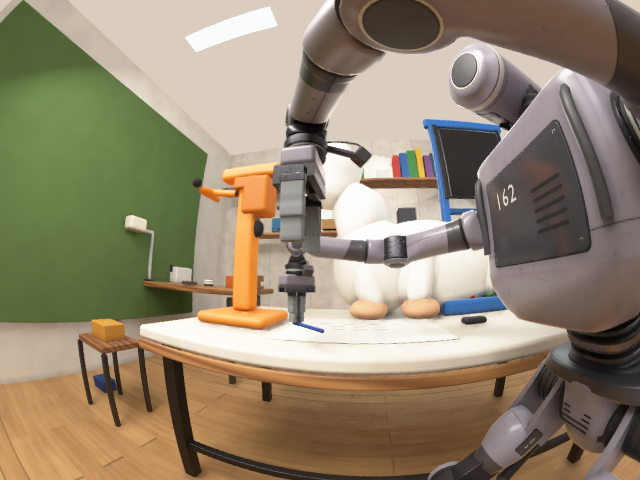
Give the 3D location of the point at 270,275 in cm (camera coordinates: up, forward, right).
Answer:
(-50.0, 338.5, -69.7)

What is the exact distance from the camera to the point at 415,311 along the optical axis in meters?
1.033

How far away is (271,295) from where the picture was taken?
3.333 metres

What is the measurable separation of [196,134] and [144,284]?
2.108 m

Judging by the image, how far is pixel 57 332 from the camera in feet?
3.261

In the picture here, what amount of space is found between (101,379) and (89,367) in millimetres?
440

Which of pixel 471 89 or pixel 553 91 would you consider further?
pixel 471 89

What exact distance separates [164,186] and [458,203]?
3.777 meters

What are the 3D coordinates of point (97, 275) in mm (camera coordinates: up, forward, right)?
(-300, 1457, -1883)

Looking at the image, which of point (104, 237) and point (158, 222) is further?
point (158, 222)

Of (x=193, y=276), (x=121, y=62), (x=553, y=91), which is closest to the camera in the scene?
(x=553, y=91)

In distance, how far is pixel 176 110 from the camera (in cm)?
241.6

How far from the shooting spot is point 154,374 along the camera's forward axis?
158.7 cm

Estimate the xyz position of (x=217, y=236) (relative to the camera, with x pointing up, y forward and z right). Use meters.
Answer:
(0.053, 3.522, -1.563)

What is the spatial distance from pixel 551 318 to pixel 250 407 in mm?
1757

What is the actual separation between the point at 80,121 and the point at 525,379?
4257 mm

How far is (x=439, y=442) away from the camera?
0.882 metres

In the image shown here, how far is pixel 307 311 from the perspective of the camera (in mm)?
1503

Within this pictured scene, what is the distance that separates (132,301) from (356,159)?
2.481 m

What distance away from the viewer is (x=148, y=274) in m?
2.074

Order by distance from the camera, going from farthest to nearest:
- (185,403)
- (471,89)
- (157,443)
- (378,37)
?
1. (157,443)
2. (185,403)
3. (471,89)
4. (378,37)

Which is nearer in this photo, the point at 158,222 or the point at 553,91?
the point at 553,91

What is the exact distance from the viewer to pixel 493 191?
0.341 metres
